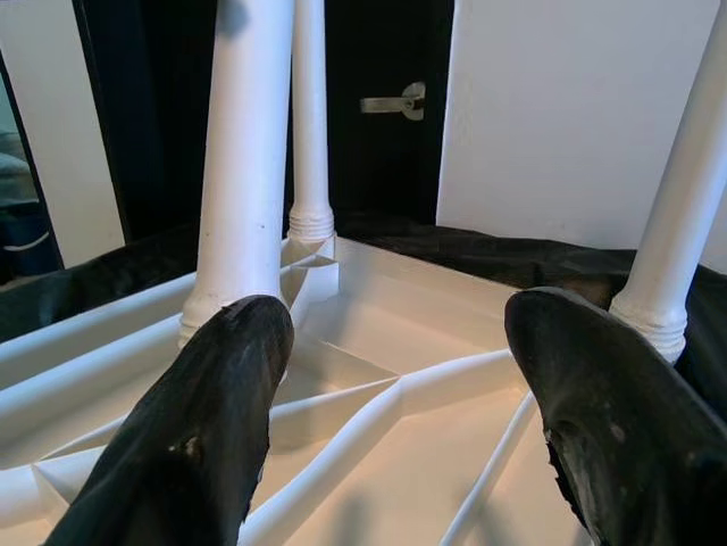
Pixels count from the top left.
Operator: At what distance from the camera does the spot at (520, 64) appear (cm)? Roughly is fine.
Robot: 60
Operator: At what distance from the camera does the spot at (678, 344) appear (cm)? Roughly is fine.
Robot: 29
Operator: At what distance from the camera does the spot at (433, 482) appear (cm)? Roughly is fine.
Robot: 24
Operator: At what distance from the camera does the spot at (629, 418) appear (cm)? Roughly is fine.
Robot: 6
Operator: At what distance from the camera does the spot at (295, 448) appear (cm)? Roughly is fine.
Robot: 27
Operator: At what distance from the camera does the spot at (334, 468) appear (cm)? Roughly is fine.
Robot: 24
